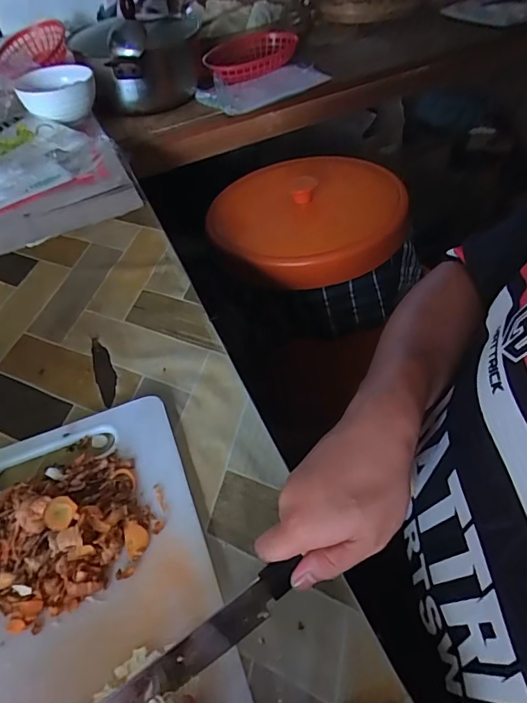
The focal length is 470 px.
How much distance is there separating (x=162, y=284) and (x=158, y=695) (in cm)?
39.9

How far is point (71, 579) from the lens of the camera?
32.5cm

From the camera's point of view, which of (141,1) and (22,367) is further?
(141,1)

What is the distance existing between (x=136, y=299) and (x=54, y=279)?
12.0cm

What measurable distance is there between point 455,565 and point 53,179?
0.68 m

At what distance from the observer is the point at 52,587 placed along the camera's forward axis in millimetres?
325

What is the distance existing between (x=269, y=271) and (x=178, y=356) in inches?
10.61

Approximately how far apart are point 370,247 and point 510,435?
1.597 ft

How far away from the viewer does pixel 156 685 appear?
0.28 meters

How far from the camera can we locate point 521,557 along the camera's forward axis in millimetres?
221

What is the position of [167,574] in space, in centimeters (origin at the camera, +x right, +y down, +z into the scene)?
(-6.8, 15.8, 33.2)

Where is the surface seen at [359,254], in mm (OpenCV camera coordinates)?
(140, -142, 683)

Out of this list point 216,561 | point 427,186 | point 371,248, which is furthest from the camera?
point 427,186

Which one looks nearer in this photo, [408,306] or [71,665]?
[71,665]

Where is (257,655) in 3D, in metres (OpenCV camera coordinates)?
(-0.004, 0.195, 0.301)

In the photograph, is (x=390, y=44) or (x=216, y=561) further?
(x=390, y=44)

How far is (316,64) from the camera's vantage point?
941 millimetres

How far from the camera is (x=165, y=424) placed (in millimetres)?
416

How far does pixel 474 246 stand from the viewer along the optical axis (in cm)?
37.5

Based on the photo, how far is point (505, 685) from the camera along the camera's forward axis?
22.8cm

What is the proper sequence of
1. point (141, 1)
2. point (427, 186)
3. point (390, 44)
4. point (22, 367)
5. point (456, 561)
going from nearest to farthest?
point (456, 561)
point (22, 367)
point (141, 1)
point (390, 44)
point (427, 186)

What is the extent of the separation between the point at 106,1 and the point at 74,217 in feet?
2.38

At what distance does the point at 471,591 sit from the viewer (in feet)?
0.86
